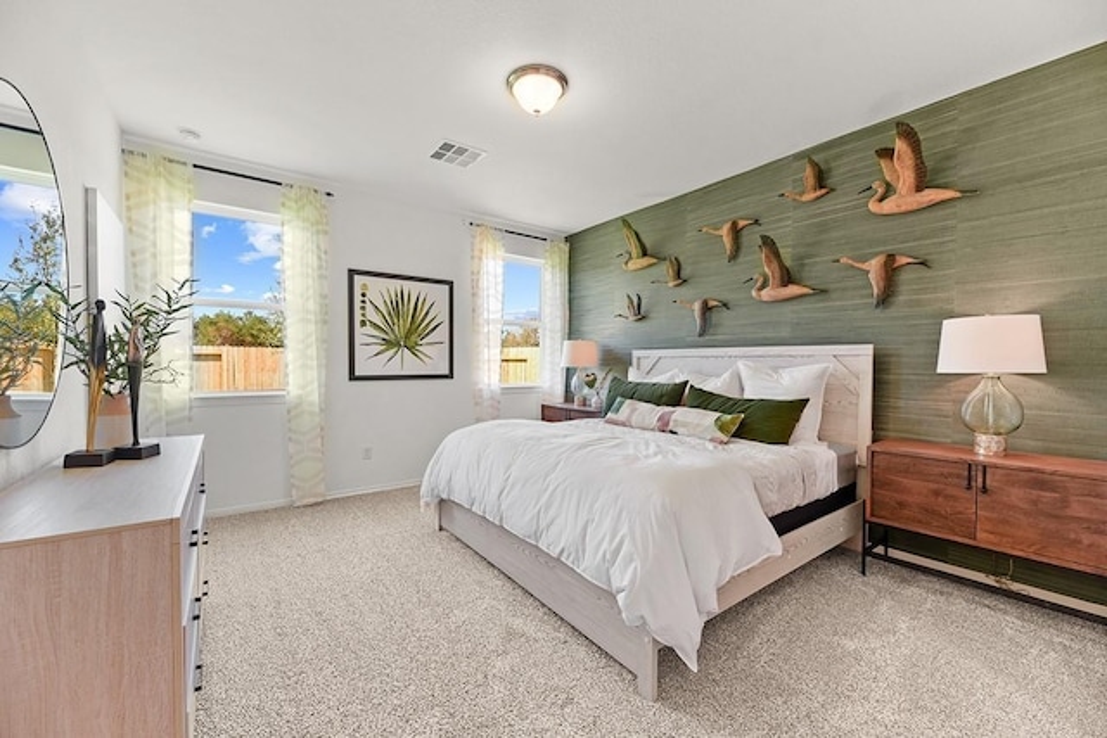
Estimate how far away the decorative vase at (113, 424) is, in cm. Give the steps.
Edges: (113, 395), (113, 447)
True size ≈ 19.8 cm
Apparent size = 447 − 395 = 52 px
Focal length ≈ 460 px
Depth = focal length × true size / apparent size = 460 × 19.8 / 52 = 175.2 cm
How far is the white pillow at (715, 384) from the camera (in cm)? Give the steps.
Edges: (689, 385), (739, 373)
True size ≈ 37.4 cm
Apparent size = √((739 − 689)² + (385 − 373)²) = 51 px
Depth = focal length × true size / apparent size = 460 × 37.4 / 51 = 337.3 cm
